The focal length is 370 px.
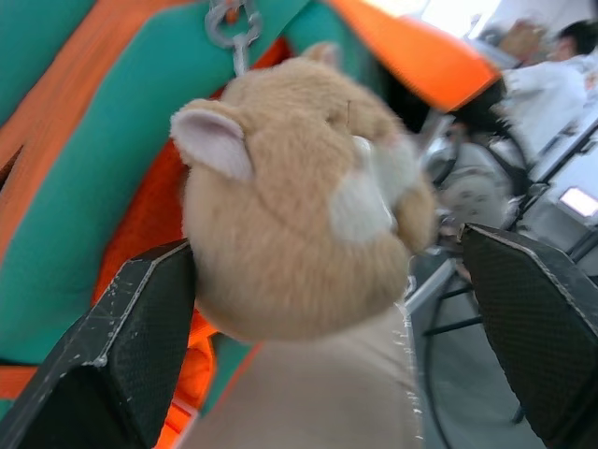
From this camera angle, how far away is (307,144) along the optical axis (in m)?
0.08

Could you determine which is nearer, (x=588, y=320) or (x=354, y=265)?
(x=588, y=320)

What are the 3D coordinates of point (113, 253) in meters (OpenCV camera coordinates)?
(-0.051, 0.007, 0.101)

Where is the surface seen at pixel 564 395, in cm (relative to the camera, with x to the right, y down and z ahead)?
(4.5, 2.9, 6.2)

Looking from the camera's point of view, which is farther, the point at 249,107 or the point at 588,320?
the point at 249,107

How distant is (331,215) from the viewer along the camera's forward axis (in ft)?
0.27

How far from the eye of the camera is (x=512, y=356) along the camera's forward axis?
7.6cm

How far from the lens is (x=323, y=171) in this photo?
8.2 cm

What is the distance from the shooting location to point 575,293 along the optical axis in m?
0.06

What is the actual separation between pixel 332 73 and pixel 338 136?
0.02 m

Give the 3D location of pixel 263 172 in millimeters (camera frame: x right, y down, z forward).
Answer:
(-8, -12, 84)

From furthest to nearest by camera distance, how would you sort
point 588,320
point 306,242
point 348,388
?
point 348,388 → point 306,242 → point 588,320

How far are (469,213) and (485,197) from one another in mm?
15

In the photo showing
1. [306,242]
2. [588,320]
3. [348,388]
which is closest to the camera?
[588,320]

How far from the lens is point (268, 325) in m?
0.09

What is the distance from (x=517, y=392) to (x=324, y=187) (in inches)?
2.27

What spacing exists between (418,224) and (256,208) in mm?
46

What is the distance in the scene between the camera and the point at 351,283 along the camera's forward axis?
0.274ft

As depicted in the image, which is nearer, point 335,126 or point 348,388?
point 335,126

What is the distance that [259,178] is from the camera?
0.08 m

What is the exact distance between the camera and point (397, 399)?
33.9 centimetres

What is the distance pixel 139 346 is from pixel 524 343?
0.07 m
